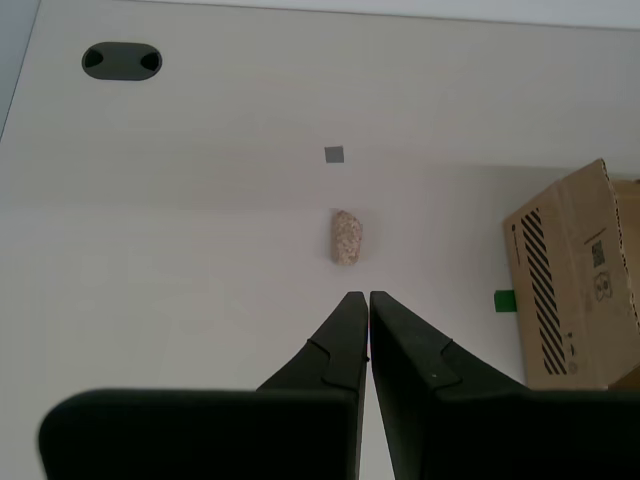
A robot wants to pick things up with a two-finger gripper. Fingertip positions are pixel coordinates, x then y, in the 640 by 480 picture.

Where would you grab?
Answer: [[323, 240], [369, 241]]

